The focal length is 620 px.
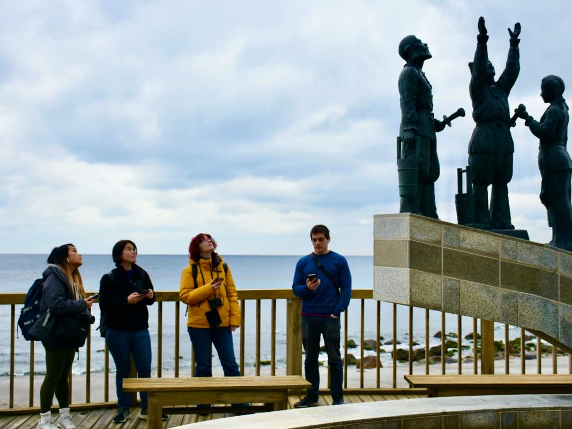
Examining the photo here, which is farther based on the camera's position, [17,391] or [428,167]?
[17,391]

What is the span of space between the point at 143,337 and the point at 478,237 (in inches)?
115

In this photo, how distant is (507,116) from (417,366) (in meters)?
9.79

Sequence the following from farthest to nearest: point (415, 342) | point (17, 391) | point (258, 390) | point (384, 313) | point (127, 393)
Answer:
point (384, 313) → point (415, 342) → point (17, 391) → point (127, 393) → point (258, 390)

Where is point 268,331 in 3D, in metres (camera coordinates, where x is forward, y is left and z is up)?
(23.97, 0.68, -4.51)

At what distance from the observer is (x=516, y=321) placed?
4646 millimetres

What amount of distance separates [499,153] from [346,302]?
187 cm

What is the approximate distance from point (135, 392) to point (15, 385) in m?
7.55

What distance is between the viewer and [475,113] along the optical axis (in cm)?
547

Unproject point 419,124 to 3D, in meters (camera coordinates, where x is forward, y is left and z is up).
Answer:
(5.30, -1.14, 0.77)

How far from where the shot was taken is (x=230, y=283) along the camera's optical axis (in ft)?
18.3

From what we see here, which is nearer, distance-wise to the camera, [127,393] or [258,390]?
[258,390]

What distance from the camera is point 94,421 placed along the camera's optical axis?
5.32m

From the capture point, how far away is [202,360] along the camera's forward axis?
17.8ft

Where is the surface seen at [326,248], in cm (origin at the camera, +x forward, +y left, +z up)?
(563, -37, -31)

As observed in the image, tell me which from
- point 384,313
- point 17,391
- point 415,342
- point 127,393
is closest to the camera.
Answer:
point 127,393

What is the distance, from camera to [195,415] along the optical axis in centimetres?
550

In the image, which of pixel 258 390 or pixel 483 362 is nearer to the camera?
pixel 258 390

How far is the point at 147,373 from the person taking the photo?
5.36 meters

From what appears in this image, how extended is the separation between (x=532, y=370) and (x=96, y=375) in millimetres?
9133

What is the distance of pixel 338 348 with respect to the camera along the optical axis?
538 cm

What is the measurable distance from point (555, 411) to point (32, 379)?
4522 mm

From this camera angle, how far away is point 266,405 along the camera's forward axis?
532cm
